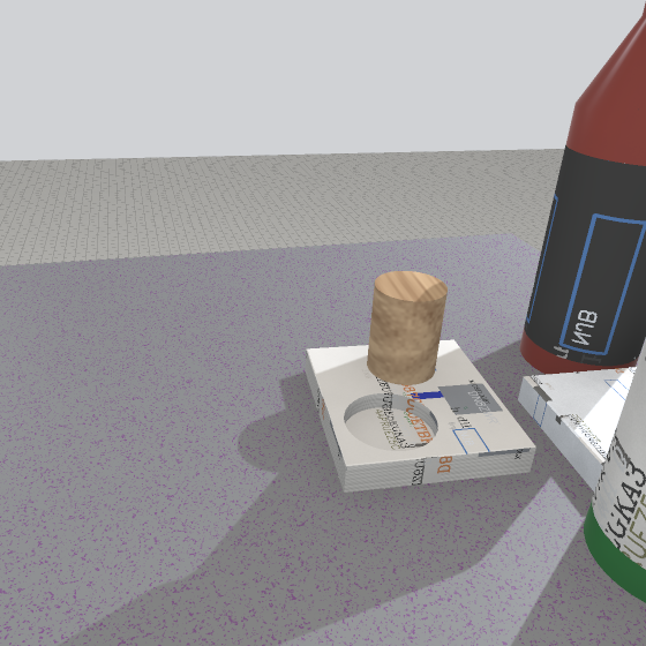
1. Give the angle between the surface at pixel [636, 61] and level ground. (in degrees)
Approx. 64 deg.
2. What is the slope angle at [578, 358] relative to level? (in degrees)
Approx. 89 deg.
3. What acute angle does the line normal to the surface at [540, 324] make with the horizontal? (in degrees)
Approx. 0 deg.
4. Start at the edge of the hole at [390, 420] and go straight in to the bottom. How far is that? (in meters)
Approx. 0.01 meters.
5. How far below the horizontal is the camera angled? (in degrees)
Approx. 28 deg.
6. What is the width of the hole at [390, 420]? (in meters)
Approx. 0.05 meters.
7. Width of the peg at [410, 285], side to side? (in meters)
Approx. 0.04 meters.
